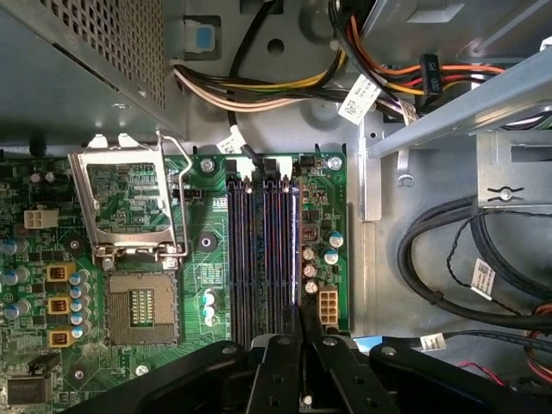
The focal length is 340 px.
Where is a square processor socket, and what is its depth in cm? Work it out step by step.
Pixel: (141, 299)
Endpoints: (106, 308), (177, 308)
Size in pixels = 177 − 106 = 71 px
Physical size ≈ 4.0 cm
Depth = focal length × physical size ÷ size in pixels = 340 × 4.0 ÷ 71 = 19.2 cm
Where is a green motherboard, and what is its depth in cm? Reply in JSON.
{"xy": [84, 328], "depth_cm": 19.0}
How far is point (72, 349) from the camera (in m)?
0.193
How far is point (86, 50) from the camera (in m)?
0.091
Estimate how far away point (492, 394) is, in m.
0.080
